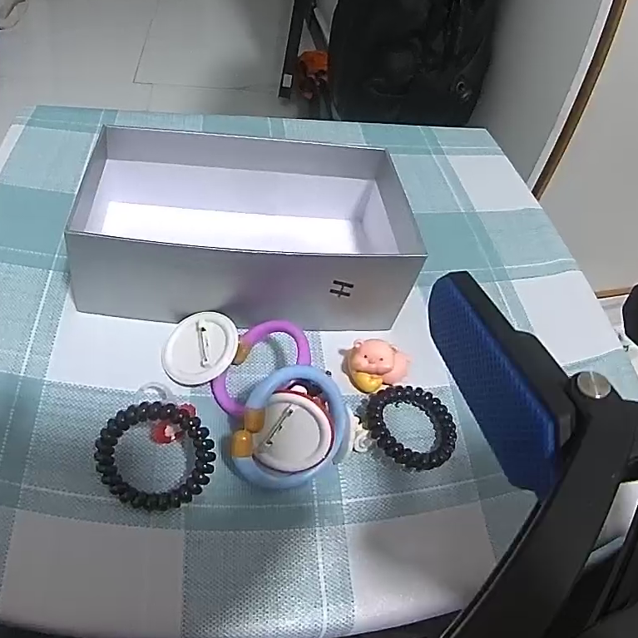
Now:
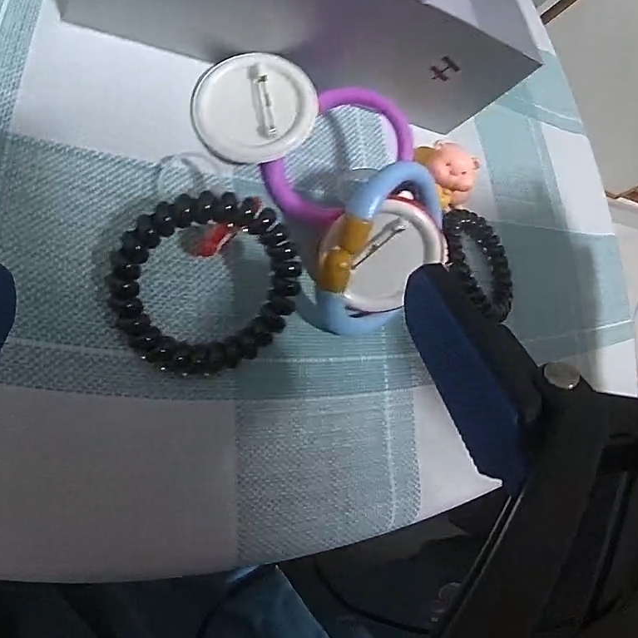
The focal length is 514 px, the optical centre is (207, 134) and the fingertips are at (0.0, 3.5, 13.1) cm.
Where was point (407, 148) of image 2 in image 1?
[304, 355]
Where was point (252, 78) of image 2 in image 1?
[197, 329]
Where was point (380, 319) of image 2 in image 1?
[305, 475]
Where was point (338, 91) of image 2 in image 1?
[262, 325]
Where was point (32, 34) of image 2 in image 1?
[59, 322]
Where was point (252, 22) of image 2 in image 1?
[196, 294]
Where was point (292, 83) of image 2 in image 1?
[222, 328]
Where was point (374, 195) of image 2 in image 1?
[261, 393]
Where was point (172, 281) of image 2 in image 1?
[142, 457]
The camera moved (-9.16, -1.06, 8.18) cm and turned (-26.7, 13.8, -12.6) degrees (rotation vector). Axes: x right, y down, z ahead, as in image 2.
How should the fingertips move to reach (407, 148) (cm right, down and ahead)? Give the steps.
Match in image 1: (304, 355)
Lens distortion: significant, but it mostly cancels in the depth
Without the rotation = (304, 355) rotated by (26.7, -13.8, 12.6) degrees = (154, 104)
Shift in x = 154 − 407 = -253 px
Pixels from centre = 154 − 207 = -53 px
Depth = (focal length × move right − pixels from centre × move ahead) ÷ shift = (514 × (-9.16) − (-53) × 8.18) ÷ (-253) = (-4708.24 − (-433.54)) ÷ (-253) = -4274.7 ÷ (-253) = 16.9 cm
Right of the camera ≈ 6.9 cm
Down from the camera ≈ 0.5 cm
Offset = (right, down, depth) − fingertips = (6.9, 0.5, 16.9) − (0.0, 3.5, 13.1) = (6.9, -3.0, 3.8) cm
If I closed now, would that point be between the fingertips? no
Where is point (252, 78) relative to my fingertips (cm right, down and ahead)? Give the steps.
Match in image 1: (197, 329)
Lens distortion: small
Without the rotation = (197, 329) rotated by (26.7, -13.8, 12.6) degrees = (57, 63)
Shift in x = 57 − 252 = -195 px
Pixels from centre = 57 − 207 = -150 px
Depth = (focal length × move right − pixels from centre × move ahead) ÷ shift = (514 × (-9.16) − (-150) × 8.18) ÷ (-195) = (-4708.24 − (-1227)) ÷ (-195) = -3481.24 ÷ (-195) = 17.9 cm
Right of the camera = (x − centre x) × depth ÷ focal length = (252 − 207) × 17.9 ÷ 514 = 1.6 cm
Down from the camera = (y − centre y) × depth ÷ focal length = (78 − 134) × 17.9 ÷ 514 = -2.0 cm
Offset = (right, down, depth) − fingertips = (1.6, -2.0, 17.9) − (0.0, 3.5, 13.1) = (1.6, -5.5, 4.8) cm
If I closed now, would that point be between the fingertips? no
